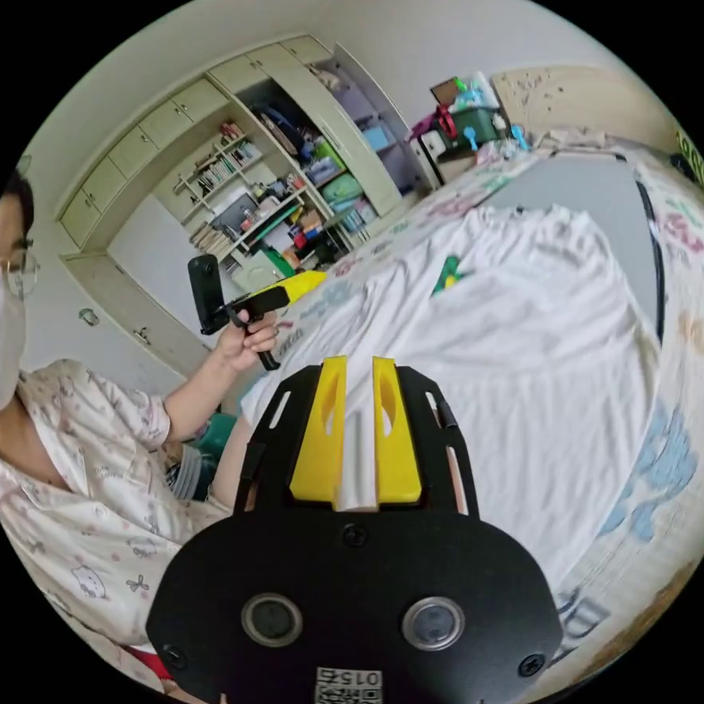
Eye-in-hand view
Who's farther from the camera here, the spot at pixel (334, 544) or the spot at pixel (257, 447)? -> The spot at pixel (257, 447).
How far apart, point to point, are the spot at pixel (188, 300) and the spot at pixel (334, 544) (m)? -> 3.74m.
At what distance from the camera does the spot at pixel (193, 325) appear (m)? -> 2.96m.
